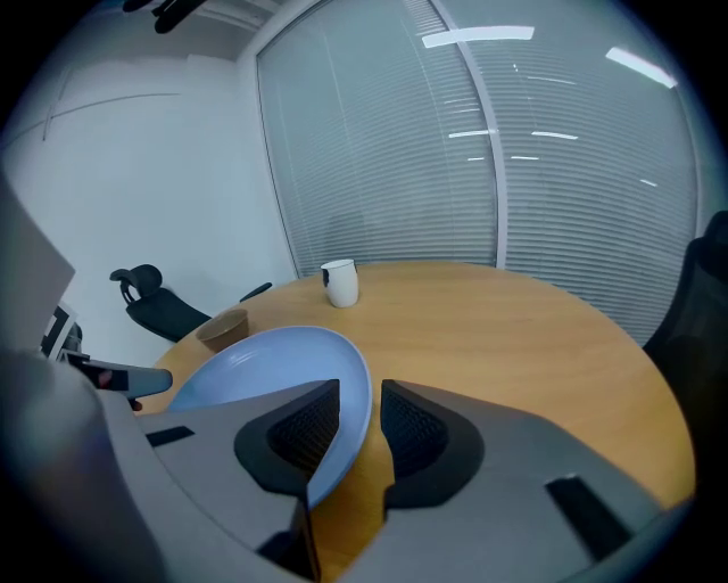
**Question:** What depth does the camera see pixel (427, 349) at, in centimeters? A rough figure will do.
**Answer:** It's about 22 centimeters away.

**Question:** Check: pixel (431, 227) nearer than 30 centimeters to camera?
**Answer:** No.

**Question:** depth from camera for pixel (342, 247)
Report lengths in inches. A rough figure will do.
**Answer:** Close to 33 inches.

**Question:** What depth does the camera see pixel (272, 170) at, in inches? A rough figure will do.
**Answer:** Its depth is about 33 inches.

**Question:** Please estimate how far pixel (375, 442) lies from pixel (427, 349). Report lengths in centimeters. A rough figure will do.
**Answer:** Best guess: 13 centimeters.

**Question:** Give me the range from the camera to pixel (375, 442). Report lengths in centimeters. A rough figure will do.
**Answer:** About 13 centimeters.

